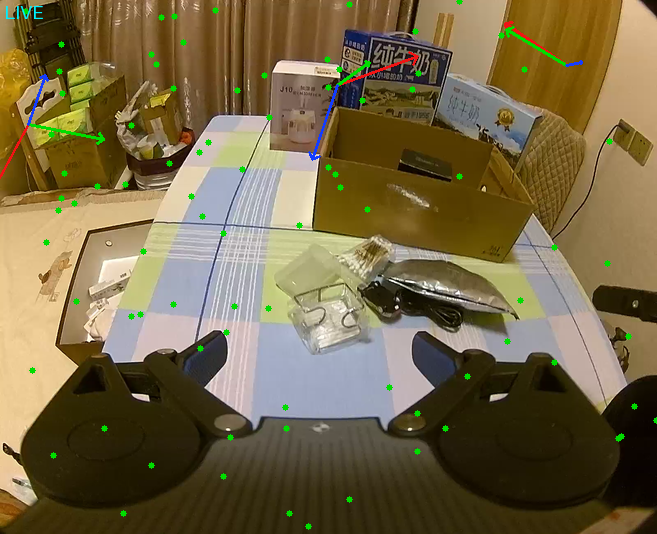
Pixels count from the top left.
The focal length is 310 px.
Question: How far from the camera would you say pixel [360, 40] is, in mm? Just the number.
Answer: 462

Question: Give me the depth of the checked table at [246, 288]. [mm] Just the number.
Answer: 384

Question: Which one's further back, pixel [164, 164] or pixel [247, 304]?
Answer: pixel [164, 164]

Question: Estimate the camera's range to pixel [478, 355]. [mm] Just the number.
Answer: 90

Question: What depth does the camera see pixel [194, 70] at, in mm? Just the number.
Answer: 1309

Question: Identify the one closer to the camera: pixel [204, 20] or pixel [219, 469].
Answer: pixel [219, 469]

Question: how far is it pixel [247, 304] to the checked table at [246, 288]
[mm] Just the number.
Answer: 26

